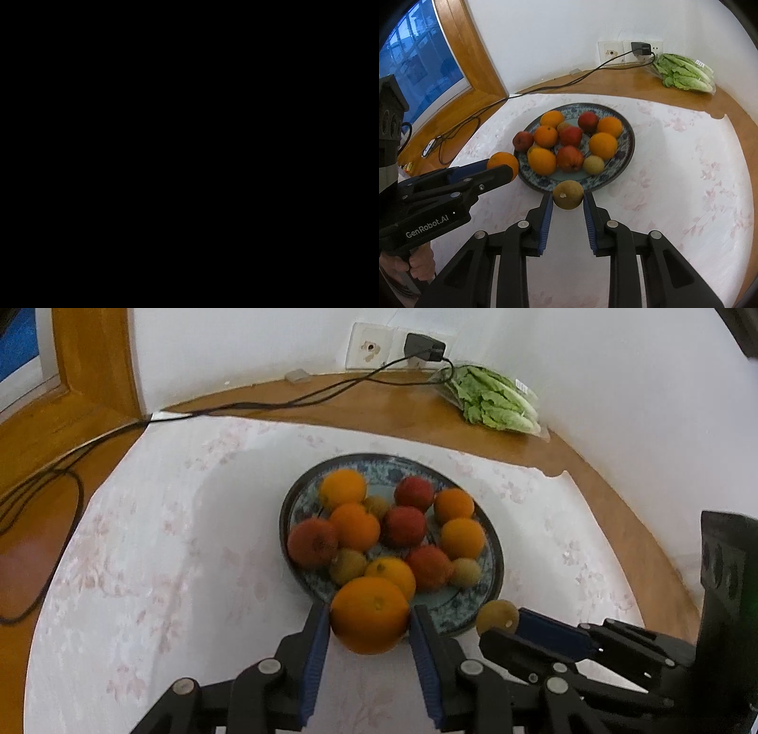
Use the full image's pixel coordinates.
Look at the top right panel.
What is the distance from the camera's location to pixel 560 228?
15.0 cm

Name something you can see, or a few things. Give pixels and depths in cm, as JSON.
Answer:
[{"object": "black charger", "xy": [641, 51], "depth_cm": 31.5}, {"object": "small brownish-yellow round fruit", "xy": [567, 195], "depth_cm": 11.6}]

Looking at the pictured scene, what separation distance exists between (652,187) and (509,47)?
48.5 cm

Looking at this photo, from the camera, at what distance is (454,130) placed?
40.8 cm

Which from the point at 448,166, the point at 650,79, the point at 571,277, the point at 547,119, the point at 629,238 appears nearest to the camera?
the point at 629,238

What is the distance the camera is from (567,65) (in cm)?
39.9

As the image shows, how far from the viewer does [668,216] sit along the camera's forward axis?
0.12 m

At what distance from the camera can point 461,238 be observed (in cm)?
15.8

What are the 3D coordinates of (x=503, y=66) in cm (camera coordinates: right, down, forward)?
(-20.1, -28.7, 35.5)

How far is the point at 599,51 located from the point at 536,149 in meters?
0.41

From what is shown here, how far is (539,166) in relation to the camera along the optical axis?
17.1cm

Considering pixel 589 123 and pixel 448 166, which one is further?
pixel 448 166

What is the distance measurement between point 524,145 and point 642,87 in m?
0.31

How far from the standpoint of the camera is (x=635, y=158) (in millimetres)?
181

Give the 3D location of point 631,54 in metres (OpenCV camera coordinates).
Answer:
(0.215, -0.360, 0.374)

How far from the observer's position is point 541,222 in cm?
8.2

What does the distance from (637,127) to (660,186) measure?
4.19 inches

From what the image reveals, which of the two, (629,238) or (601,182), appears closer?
(629,238)
